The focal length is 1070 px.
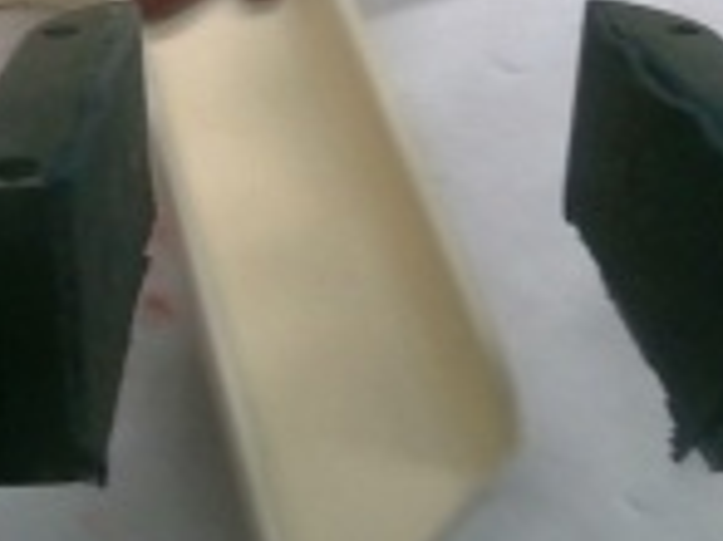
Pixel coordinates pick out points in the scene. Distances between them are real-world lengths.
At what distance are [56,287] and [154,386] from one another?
47 millimetres

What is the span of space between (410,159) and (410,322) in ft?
0.064

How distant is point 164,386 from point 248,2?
51mm

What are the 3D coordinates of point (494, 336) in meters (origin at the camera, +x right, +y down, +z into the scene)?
(0.015, 0.007, 0.127)

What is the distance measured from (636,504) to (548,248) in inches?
1.21

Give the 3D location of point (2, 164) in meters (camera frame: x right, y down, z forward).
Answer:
(-0.026, -0.008, 0.076)

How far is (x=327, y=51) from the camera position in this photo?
136 millimetres

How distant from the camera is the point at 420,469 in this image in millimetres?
122

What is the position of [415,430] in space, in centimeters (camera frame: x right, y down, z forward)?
(0.6, 1.8, 12.3)

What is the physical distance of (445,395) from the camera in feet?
0.409

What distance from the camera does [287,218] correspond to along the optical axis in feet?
0.422

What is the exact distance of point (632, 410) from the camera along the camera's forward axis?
127mm

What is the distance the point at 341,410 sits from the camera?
12.3cm

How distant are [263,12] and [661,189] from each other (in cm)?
6.8

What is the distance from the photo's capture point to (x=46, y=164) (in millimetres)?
75

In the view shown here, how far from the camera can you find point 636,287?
3.65 inches

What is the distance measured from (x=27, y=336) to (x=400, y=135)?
6.4cm

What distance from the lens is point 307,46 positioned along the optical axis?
0.444 feet
